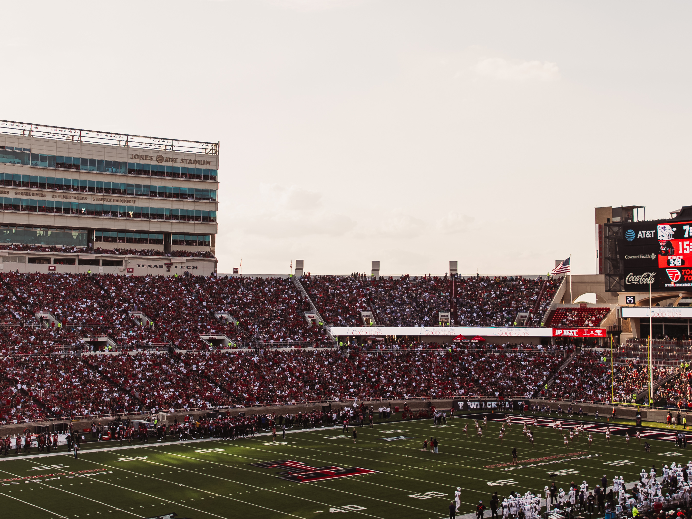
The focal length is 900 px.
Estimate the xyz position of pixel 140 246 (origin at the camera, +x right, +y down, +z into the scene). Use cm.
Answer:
(-1641, -109, 7195)

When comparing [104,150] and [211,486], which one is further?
[104,150]

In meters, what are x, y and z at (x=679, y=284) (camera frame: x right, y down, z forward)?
(20.90, 1.53, 56.00)

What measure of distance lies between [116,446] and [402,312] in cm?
3188

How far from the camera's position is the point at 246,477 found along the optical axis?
35.2 meters

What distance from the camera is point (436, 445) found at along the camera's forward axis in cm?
4236

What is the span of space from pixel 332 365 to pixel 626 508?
109 ft

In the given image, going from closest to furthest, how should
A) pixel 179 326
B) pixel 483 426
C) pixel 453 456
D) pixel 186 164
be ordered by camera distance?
pixel 453 456 < pixel 483 426 < pixel 179 326 < pixel 186 164

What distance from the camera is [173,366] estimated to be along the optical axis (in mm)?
54320

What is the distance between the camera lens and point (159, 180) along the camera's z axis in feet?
238

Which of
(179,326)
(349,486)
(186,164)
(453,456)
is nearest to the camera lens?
(349,486)

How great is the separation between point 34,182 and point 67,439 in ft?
103

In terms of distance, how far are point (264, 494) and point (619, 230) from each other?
36.4m

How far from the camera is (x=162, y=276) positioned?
70.4m

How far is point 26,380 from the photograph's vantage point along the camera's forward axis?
47.8m

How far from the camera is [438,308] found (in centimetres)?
7111

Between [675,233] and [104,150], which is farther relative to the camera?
[104,150]

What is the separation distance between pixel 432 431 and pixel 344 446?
7.37m

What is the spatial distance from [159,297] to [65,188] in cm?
1331

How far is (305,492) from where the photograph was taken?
3244 centimetres

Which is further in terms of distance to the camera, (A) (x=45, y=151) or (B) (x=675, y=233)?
(A) (x=45, y=151)

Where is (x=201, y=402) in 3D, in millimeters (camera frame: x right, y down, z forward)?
(-8114, 8024, 50804)

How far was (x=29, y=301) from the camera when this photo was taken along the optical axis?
190 ft
